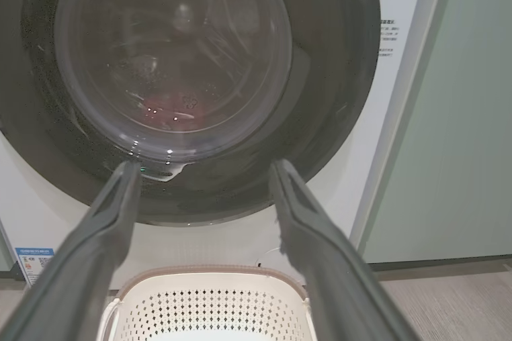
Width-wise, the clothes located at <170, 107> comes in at 2.3 inches.
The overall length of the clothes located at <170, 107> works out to 3.7 inches.
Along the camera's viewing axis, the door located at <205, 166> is 18.5 inches out.
